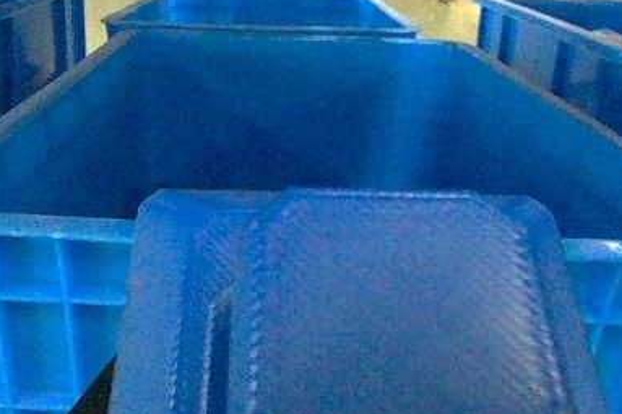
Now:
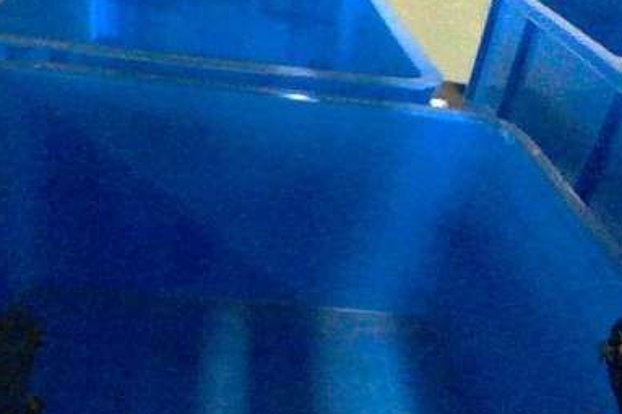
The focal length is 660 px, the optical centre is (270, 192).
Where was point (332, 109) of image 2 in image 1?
[347, 44]
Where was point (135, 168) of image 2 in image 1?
[222, 95]
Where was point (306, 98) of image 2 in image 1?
[329, 38]
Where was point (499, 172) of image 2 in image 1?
[460, 70]
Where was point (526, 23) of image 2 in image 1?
[504, 18]
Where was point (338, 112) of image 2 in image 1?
[351, 45]
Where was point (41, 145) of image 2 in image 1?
[162, 82]
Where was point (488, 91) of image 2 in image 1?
hidden
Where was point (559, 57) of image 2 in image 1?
[526, 33]
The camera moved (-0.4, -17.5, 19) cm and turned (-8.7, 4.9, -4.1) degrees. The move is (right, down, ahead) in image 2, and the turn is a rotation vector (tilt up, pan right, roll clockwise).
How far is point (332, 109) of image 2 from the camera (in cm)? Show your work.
Same point in image 1: (347, 44)
Lens distortion: small
Corrected for the turn = (347, 44) rotated by (8.7, -4.9, 4.1) degrees = (307, -60)
Shift in y = -60 - 109 = -169 px
Pixels from centre = -60 - 192 = -252 px
Depth = (focal length * move down - pixels from centre * move ahead) / shift = (660 * (-17.5) - (-252) * 19) / (-169) = (-11550 - (-4788)) / (-169) = -6762 / (-169) = 40.0 cm
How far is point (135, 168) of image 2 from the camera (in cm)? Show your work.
Same point in image 1: (222, 95)
Lens distortion: small
Corrected for the turn = (222, 95) rotated by (8.7, -4.9, 4.1) degrees = (173, -17)
Shift in y = -17 - 168 = -185 px
Pixels from centre = -17 - 192 = -209 px
Depth = (focal length * move down - pixels from centre * move ahead) / shift = (660 * (-17.5) - (-209) * 19) / (-185) = (-11550 - (-3971)) / (-185) = -7579 / (-185) = 41.0 cm
